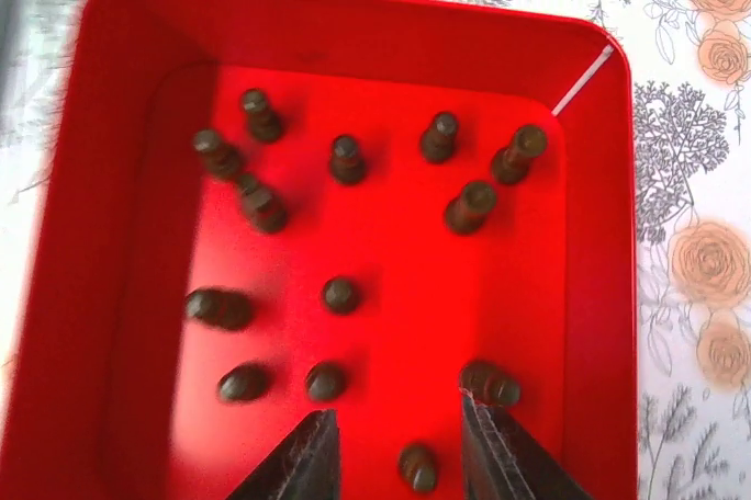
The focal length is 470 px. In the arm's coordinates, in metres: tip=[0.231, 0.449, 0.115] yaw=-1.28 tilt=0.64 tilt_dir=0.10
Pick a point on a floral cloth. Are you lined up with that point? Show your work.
Floral cloth: pixel (750, 65)
Going straight down, the gripper lands at: (381, 396)
Gap right in the picture ≈ 0.184 m
Gap up in the picture ≈ 0.157 m
Picture right, in the arm's axes = (cos(yaw), sin(yaw)) = (cos(-1.28), sin(-1.28)) = (0.287, -0.958)
Picture up, in the arm's axes = (-sin(yaw), cos(yaw)) = (0.958, 0.287)
Move = gap right * picture right + gap up * picture up = 0.184 * (0.287, -0.958) + 0.157 * (0.958, 0.287) = (0.203, -0.131) m
Goal = tip + move = (0.231, 0.449) + (0.203, -0.131) = (0.434, 0.318) m
Distance to move = sqrt(0.203^2 + (-0.131)^2) = 0.242 m
Lined up (within 0.02 m)? 0.242 >= 0.02, so no
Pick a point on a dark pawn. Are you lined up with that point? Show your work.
Dark pawn: pixel (216, 306)
Going straight down, the gripper lands at: (381, 396)
Gap right in the picture ≈ -0.057 m
Gap up in the picture ≈ 0.033 m
Picture right, in the arm's axes = (cos(yaw), sin(yaw)) = (cos(-1.28), sin(-1.28)) = (0.287, -0.958)
Picture up, in the arm's axes = (-sin(yaw), cos(yaw)) = (0.958, 0.287)
Move = gap right * picture right + gap up * picture up = -0.057 * (0.287, -0.958) + 0.033 * (0.958, 0.287) = (0.015, 0.064) m
Goal = tip + move = (0.231, 0.449) + (0.015, 0.064) = (0.246, 0.513) m
Distance to move = sqrt(0.015^2 + 0.064^2) = 0.066 m
Lined up (within 0.02 m)? 0.066 >= 0.02, so no
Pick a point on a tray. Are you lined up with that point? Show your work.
Tray: pixel (130, 450)
Going straight down, the gripper lands at: (381, 396)
Gap right in the picture ≈ -0.097 m
Gap up in the picture ≈ -0.019 m
Picture right, in the arm's axes = (cos(yaw), sin(yaw)) = (cos(-1.28), sin(-1.28)) = (0.287, -0.958)
Picture up, in the arm's axes = (-sin(yaw), cos(yaw)) = (0.958, 0.287)
Move = gap right * picture right + gap up * picture up = -0.097 * (0.287, -0.958) + (-0.019) * (0.958, 0.287) = (-0.046, 0.087) m
Goal = tip + move = (0.231, 0.449) + (-0.046, 0.087) = (0.185, 0.536) m
Distance to move = sqrt((-0.046)^2 + 0.087^2) = 0.098 m
Lined up (within 0.02 m)? 0.098 >= 0.02, so no
